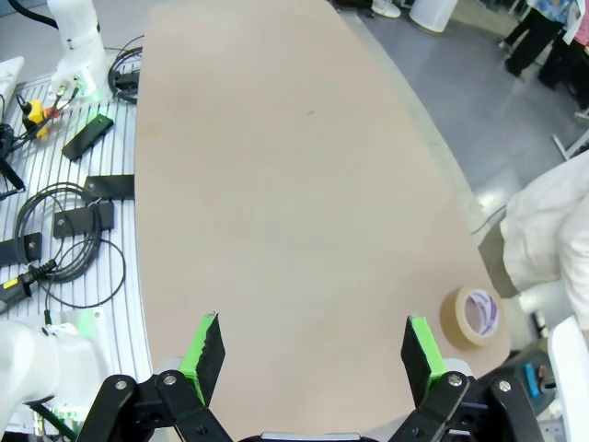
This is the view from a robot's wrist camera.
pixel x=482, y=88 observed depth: 261.0 cm.
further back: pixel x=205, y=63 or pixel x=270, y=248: Pixel x=205, y=63.
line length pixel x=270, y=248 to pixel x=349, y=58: 58.4 cm.
